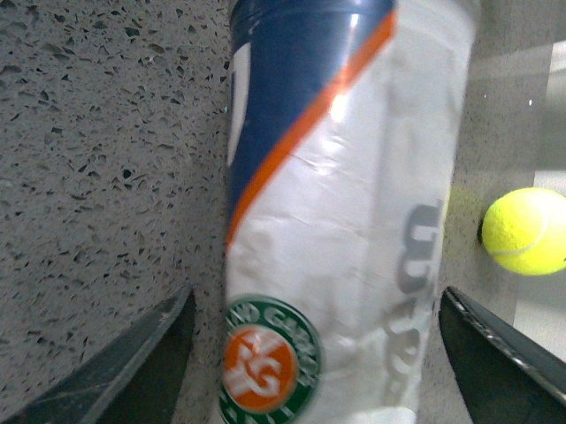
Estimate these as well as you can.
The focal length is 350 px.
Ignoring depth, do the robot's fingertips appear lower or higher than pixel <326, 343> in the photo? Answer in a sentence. In the photo, the robot's fingertips appear higher than pixel <326, 343>.
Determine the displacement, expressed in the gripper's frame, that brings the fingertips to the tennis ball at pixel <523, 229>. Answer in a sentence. Move the gripper 0.165 m to the right, 0.064 m down and 0.138 m forward.
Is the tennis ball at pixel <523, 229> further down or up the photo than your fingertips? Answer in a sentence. In the photo, the tennis ball at pixel <523, 229> appears further up.
